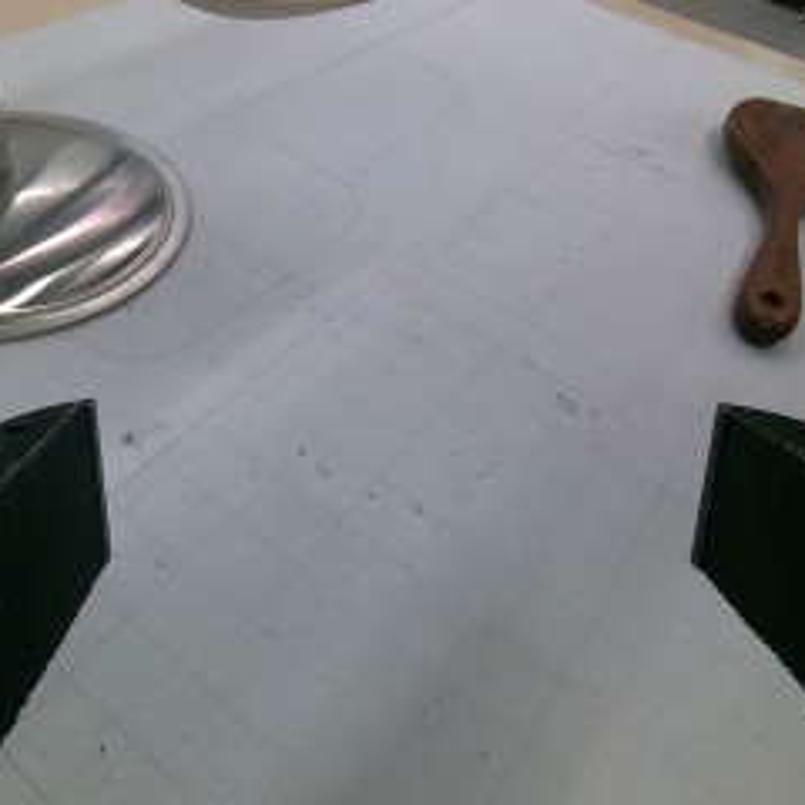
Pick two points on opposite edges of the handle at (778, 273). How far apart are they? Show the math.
True size ≈ 2.3 cm
Opposite edges: (746, 273), (799, 273)
Size in the image = 799 - 746 = 53 px
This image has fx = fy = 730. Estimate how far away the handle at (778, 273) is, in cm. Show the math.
Depth = focal length * true size / size in the image = 730 * 2.3 / 53 = 31.7 cm
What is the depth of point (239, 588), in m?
0.191
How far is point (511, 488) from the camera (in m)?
0.224
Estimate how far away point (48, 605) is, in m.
0.082
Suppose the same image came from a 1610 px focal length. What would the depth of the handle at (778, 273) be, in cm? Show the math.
Depth = focal length * true size / size in the image = 1610 * 2.3 / 53 = 69.9 cm
